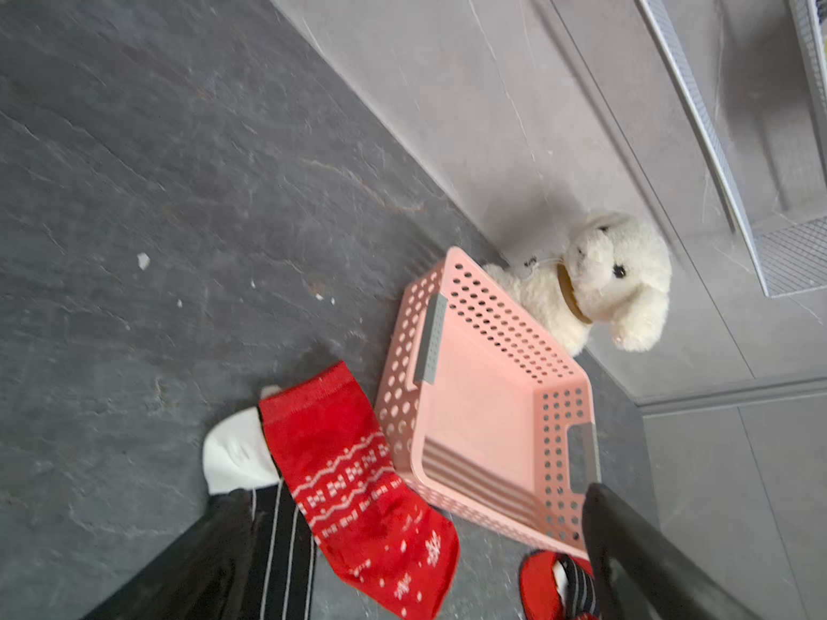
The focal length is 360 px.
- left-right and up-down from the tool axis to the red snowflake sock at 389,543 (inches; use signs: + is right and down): -0.9, 7.5
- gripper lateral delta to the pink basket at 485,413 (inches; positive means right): 3.3
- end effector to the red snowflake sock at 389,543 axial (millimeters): 108
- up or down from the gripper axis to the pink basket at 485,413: down
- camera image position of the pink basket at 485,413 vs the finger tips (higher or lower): higher
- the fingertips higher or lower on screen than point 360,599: higher
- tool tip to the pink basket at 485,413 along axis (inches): 10.9
